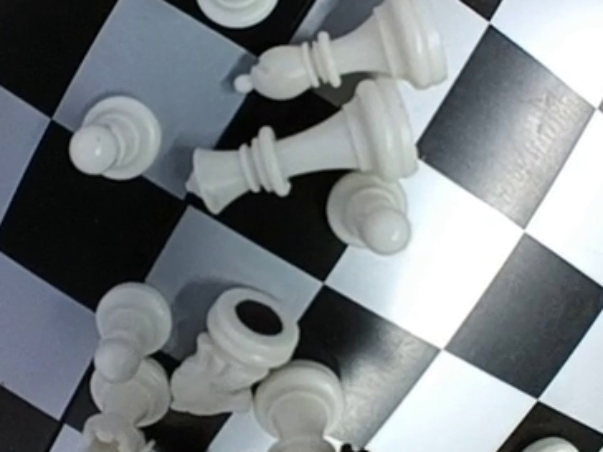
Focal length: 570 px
Depth reading at the white pawn at 298,408, in centimetres? Reply in plain English. By my estimate, the white pawn at 298,408 is 10.8 centimetres from the camera.
What is the distance between the camera and the board at 555,122, in centimetres? Reply in plain English. The distance from the camera to the board at 555,122 is 11.1 centimetres.
Please compare the surface at 308,23 and the surface at 585,381 and say which is nearer to the camera. Reply in plain English. Between the surface at 585,381 and the surface at 308,23, the nearer to the camera turns out to be the surface at 308,23.
What's the distance to the surface at 570,84 from the camera position, in centimetres? Reply in plain English. The distance from the camera to the surface at 570,84 comes out to 10.9 centimetres.
Depth reading at the surface at 427,160, in centimetres? Reply in plain English. The surface at 427,160 sits 11.1 centimetres from the camera.
Does the gap between the lens and the surface at 592,129 exceed 20 centimetres? no
Please compute the straight-line distance between the surface at 174,343 and the white pawn at 298,408. Answer in centimetres. Reply in plain English. The surface at 174,343 and the white pawn at 298,408 are 3.0 centimetres apart.
